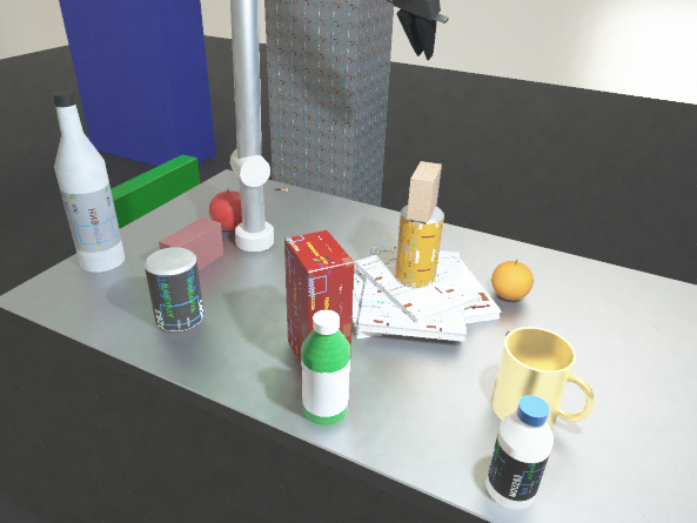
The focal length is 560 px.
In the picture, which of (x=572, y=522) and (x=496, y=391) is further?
(x=496, y=391)

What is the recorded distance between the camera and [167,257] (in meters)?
0.823

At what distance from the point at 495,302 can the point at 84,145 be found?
711mm

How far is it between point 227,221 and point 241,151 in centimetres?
16.9

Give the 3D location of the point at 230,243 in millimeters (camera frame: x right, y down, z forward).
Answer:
(-225, -34, 1076)

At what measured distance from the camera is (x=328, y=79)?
6.691ft

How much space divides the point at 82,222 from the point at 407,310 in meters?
0.552

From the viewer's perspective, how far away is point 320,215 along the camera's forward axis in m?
1.185

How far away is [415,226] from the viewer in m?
0.837

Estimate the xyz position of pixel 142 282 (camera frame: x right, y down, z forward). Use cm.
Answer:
(-35.1, 3.6, 95.8)

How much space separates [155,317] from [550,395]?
0.565 metres

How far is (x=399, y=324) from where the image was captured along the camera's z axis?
0.837 metres

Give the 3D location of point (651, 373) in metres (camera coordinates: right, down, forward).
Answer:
(0.433, 0.159, 0.808)

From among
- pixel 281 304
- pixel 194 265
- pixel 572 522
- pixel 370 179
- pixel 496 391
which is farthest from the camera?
pixel 370 179

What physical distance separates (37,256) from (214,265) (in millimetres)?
1584

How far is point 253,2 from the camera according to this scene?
0.843 meters

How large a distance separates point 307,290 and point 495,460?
0.946ft

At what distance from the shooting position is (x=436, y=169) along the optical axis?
2.703 ft

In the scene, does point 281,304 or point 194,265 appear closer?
point 194,265

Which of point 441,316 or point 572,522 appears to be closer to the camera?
point 572,522

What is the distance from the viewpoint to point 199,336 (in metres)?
0.844

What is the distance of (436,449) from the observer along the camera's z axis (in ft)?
2.239

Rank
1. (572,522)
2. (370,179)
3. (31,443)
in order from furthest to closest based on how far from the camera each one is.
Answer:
(370,179)
(31,443)
(572,522)
